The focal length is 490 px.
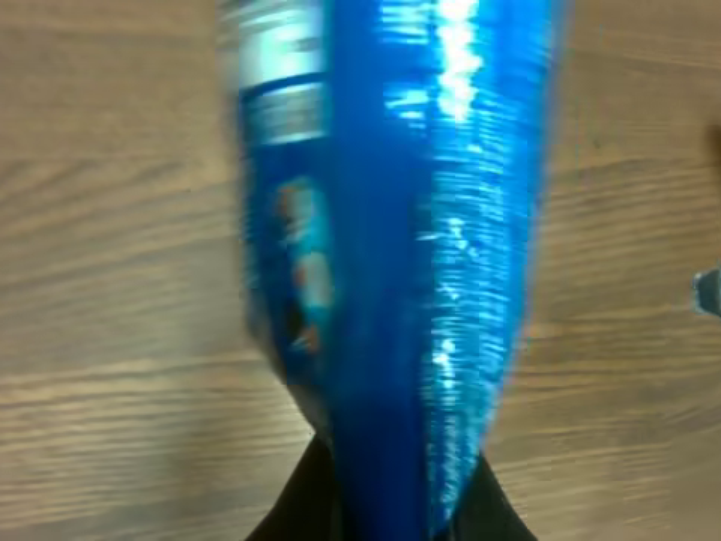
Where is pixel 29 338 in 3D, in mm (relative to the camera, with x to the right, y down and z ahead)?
(-172, 36, 260)

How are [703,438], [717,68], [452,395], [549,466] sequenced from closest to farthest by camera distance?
[452,395], [549,466], [703,438], [717,68]

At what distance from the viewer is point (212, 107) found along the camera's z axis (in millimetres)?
314

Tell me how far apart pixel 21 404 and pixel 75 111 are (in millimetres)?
167

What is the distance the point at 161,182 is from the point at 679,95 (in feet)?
1.384

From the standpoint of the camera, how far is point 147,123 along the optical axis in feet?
0.994

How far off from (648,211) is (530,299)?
0.133m

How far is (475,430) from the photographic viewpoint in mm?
63

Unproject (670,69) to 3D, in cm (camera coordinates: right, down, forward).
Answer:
(27.3, -17.6, 41.2)

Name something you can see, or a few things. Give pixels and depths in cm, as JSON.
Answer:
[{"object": "packet", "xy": [413, 226], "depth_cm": 6.7}]

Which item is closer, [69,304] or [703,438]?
[69,304]

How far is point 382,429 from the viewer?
6.3cm

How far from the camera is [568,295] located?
0.332 m

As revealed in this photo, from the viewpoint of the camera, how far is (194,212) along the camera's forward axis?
0.295 meters

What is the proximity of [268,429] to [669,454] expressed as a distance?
266 mm

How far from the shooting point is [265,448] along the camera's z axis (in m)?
0.269

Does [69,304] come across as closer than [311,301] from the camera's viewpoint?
No

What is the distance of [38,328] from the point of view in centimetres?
26.2
